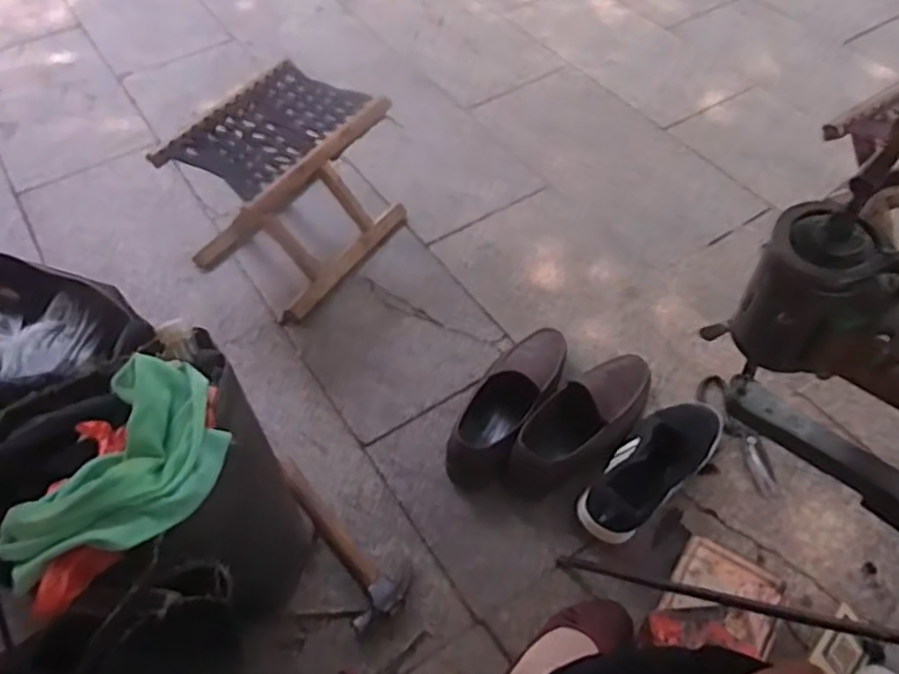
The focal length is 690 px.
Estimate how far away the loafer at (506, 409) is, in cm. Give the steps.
Edge pixels: (556, 329), (453, 482)
Physical size across the line of sight ≈ 26.7 cm
Apparent size = √((556 - 453)² + (482 - 329)²) = 184 px
Distance = focal length · physical size / apparent size = 690 · 26.7 / 184 = 100.1 cm
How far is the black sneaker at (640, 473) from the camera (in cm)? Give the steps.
Edge pixels: (710, 406), (586, 530)
Physical size across the line of sight ≈ 23.2 cm
Apparent size = √((710 - 586)² + (530 - 406)²) = 175 px
Distance = focal length · physical size / apparent size = 690 · 23.2 / 175 = 91.5 cm
